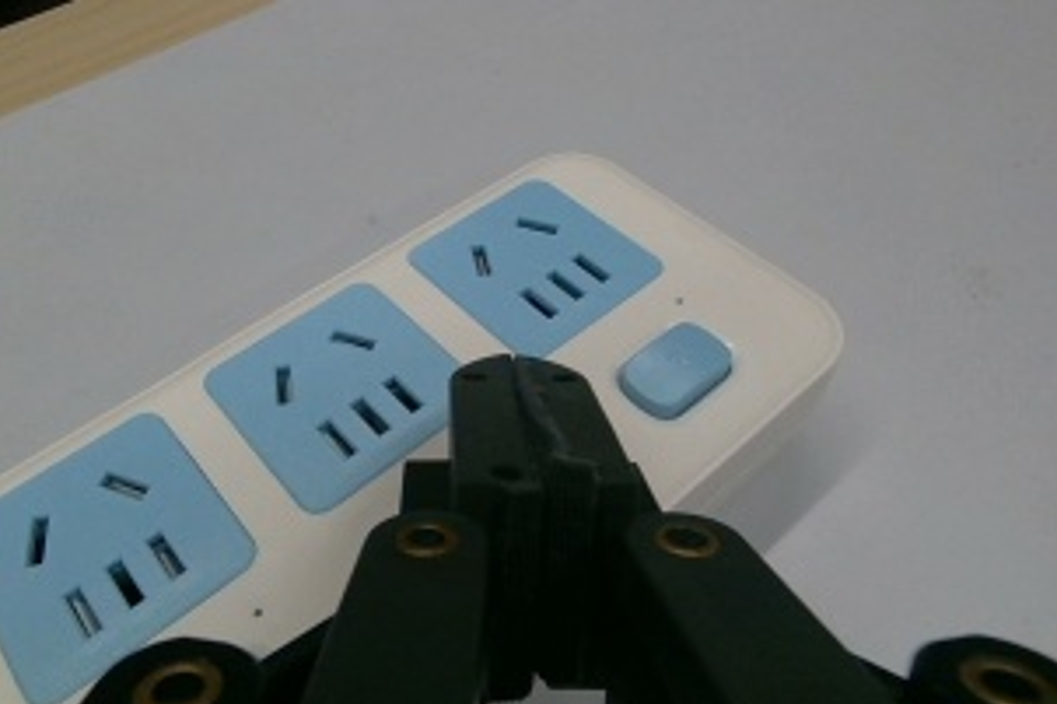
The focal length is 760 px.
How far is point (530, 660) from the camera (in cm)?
8.1
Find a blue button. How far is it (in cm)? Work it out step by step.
Location: (677, 369)
Endpoints: (652, 340), (699, 397)
Size in the image = √((699 - 652)² + (397 - 340)²) = 74 px
Actual size ≈ 1.2 cm
Depth = focal length × actual size / size in the image = 760 × 1.2 / 74 = 12.3 cm
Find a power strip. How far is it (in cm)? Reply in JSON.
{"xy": [176, 527], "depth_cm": 10.8}
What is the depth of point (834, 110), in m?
0.205
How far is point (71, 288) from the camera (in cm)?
17.7
